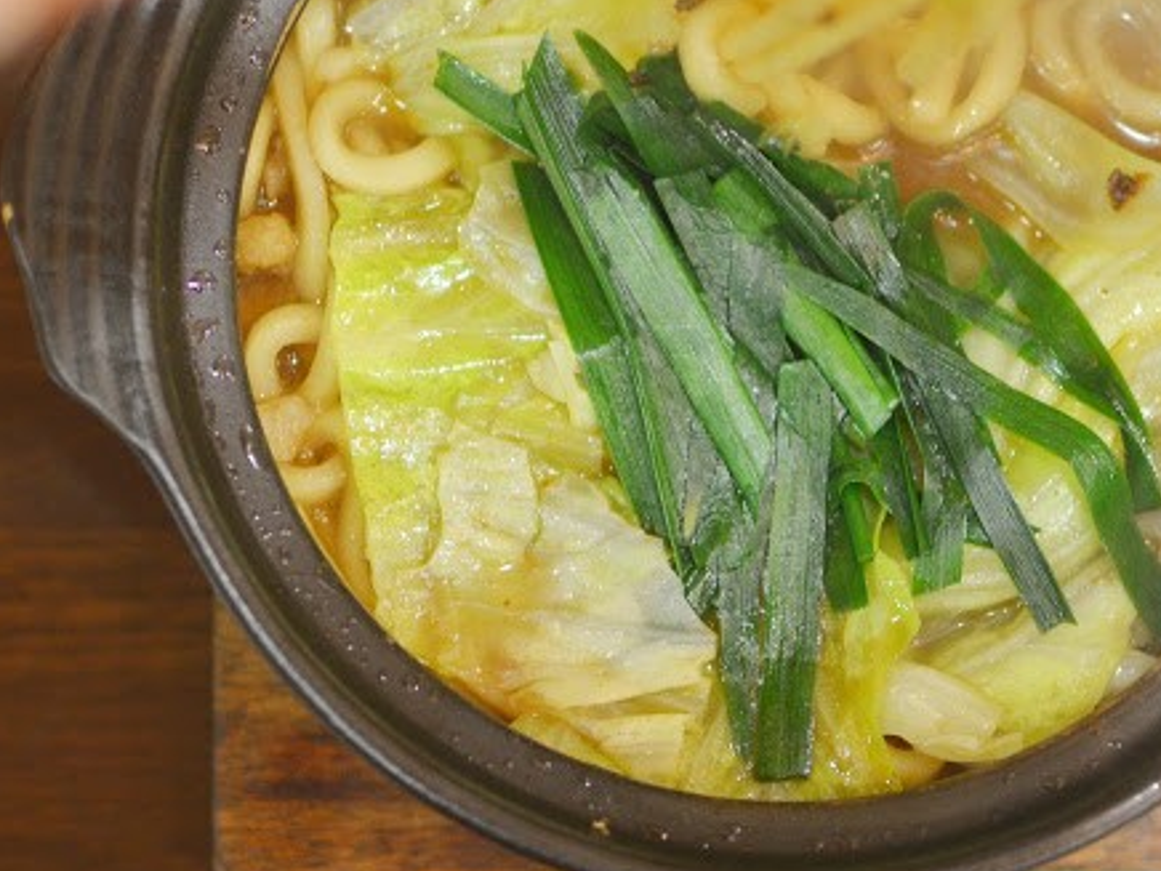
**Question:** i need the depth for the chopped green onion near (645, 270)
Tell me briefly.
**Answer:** Estimated at 439 mm.

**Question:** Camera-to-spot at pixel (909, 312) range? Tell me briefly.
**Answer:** 442 mm.

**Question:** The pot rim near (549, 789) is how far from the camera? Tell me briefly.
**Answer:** Estimated at 425 mm.

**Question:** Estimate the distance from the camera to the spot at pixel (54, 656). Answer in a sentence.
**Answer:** It's about 483 mm away.

